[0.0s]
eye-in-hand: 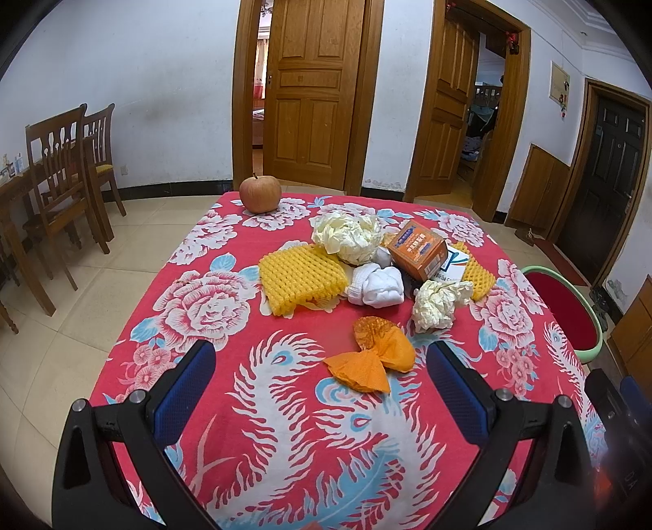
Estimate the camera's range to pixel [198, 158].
1613 mm
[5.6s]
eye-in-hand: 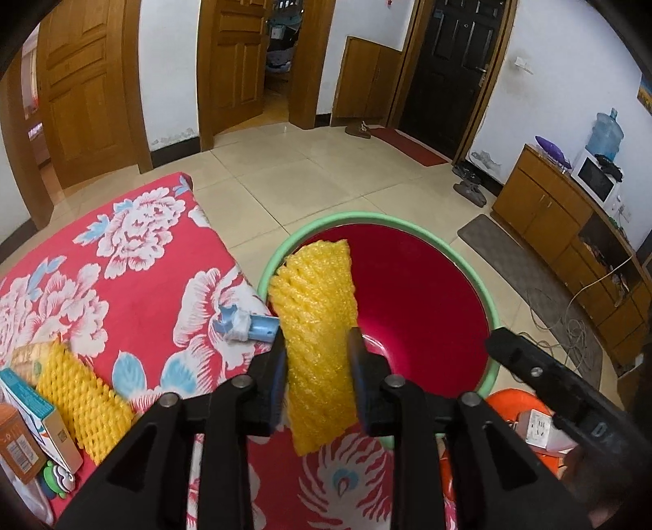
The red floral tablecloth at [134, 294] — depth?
162 mm
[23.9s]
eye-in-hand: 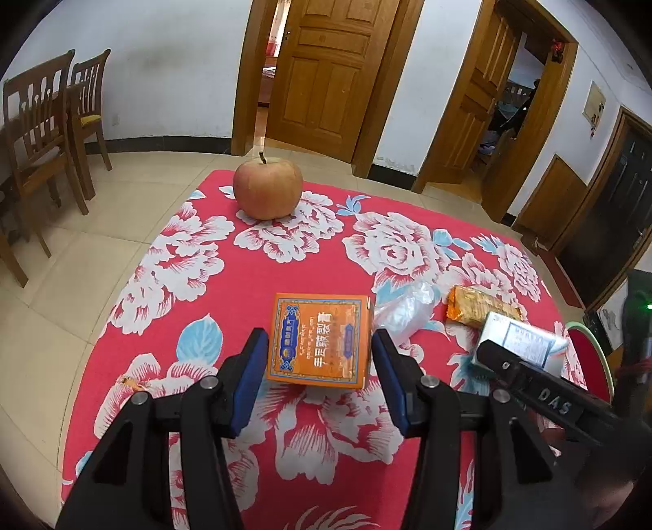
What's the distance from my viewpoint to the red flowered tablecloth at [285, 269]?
210 mm
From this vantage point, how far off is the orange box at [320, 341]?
106 mm
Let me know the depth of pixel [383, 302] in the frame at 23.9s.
207 mm
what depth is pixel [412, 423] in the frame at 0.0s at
155 mm
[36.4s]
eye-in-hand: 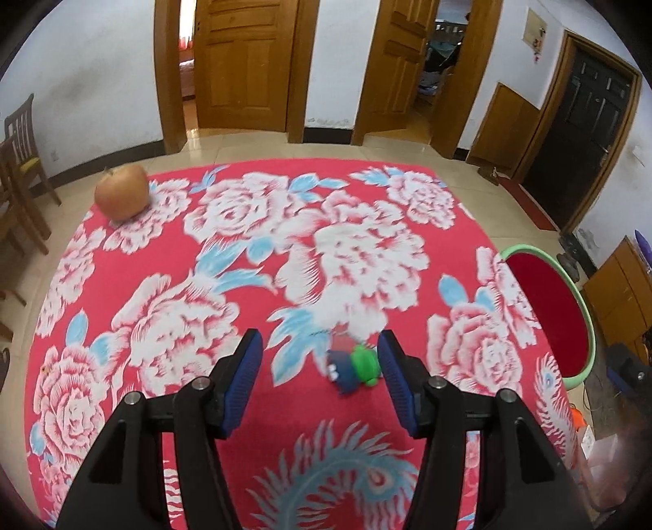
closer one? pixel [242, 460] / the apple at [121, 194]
Pixel [242, 460]
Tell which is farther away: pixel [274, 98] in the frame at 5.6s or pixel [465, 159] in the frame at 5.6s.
Pixel [274, 98] in the frame at 5.6s
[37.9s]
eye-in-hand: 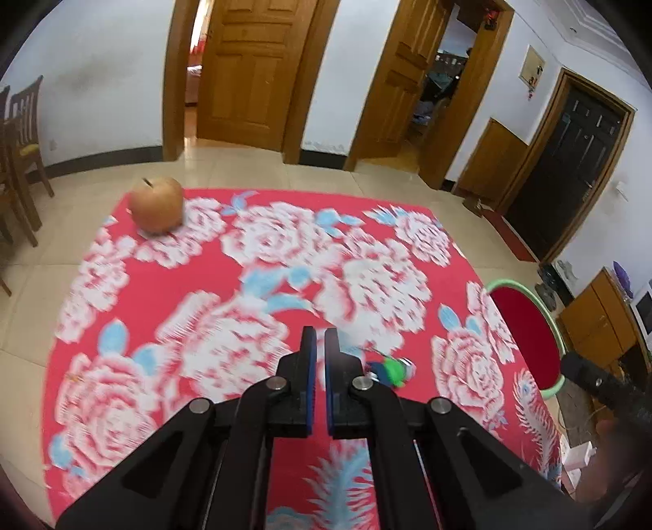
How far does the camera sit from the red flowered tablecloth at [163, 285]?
210 mm
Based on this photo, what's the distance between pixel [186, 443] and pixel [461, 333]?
292 mm
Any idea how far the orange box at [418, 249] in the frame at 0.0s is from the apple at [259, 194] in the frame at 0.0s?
255 mm
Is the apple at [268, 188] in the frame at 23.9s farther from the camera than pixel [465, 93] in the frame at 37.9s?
No
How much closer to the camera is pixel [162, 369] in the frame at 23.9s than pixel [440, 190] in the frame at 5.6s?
1392 mm
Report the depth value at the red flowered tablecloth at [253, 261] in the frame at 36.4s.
210 mm
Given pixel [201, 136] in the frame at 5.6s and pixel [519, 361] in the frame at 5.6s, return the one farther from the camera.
Pixel [201, 136] in the frame at 5.6s
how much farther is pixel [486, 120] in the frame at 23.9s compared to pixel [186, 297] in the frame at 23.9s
1510 mm
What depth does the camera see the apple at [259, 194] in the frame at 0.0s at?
373 mm
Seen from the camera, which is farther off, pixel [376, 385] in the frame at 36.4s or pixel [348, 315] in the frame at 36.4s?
Pixel [348, 315] in the frame at 36.4s
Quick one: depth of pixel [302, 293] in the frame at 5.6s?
108 mm
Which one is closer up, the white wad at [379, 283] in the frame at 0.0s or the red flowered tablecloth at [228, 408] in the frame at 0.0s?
The red flowered tablecloth
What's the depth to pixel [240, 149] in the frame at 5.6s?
1494 mm
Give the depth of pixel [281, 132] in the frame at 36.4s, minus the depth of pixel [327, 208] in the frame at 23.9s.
1385 mm
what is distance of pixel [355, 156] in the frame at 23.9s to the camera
1699 mm
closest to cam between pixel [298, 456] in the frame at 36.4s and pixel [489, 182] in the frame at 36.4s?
Pixel [298, 456] in the frame at 36.4s
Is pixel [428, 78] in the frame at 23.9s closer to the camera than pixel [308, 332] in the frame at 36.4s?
No
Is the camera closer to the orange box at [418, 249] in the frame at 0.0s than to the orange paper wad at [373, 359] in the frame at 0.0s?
No
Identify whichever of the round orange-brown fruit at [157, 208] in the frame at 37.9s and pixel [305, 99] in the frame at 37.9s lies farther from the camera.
Pixel [305, 99] in the frame at 37.9s
